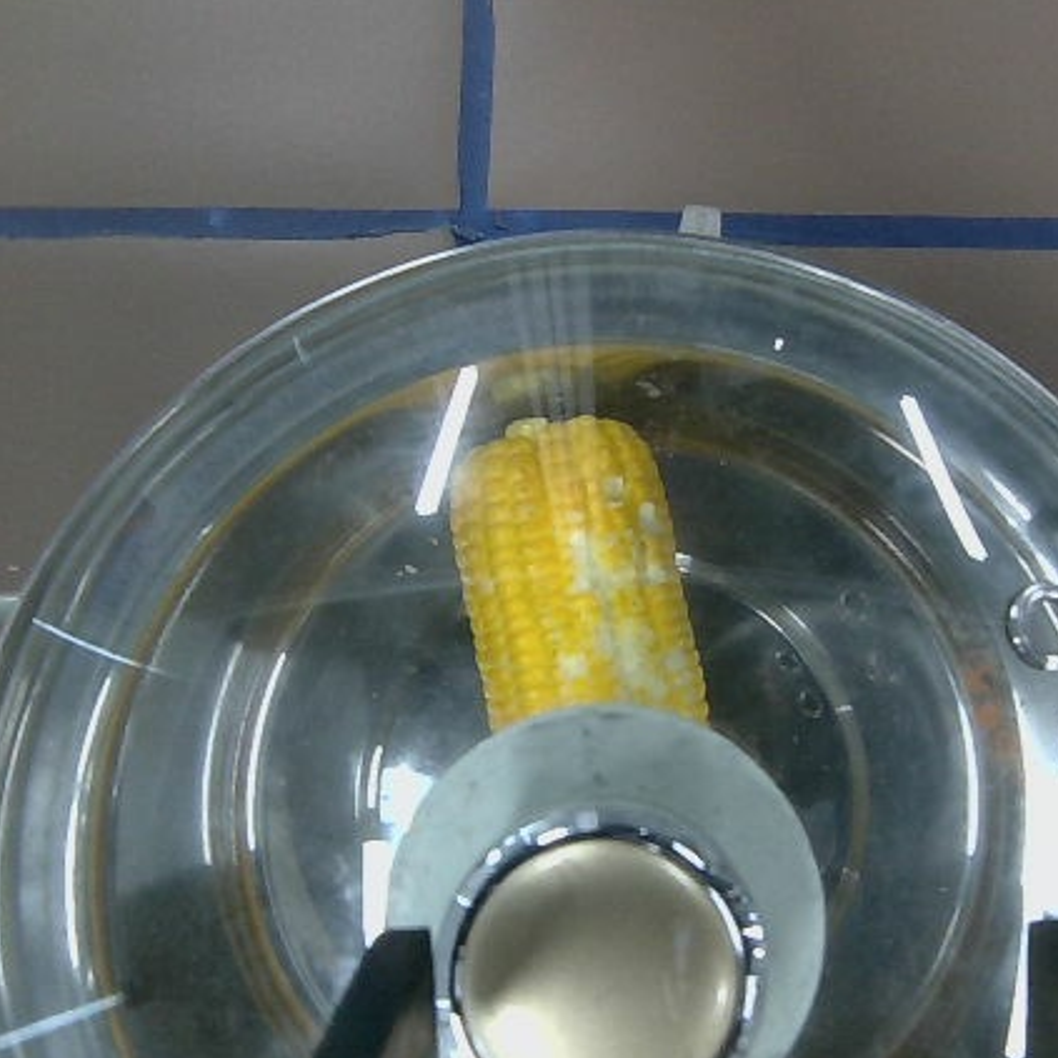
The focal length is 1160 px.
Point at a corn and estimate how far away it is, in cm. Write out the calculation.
Pixel: (576, 574)
Edges: (467, 600), (673, 558)
Size in pixels = √((673 − 467)² + (600 − 558)²) = 210 px
True size ≈ 4.8 cm
Distance = focal length × true size / size in pixels = 1160 × 4.8 / 210 = 26.5 cm
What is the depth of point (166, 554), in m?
0.22
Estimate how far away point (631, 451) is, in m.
0.26
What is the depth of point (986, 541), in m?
0.23
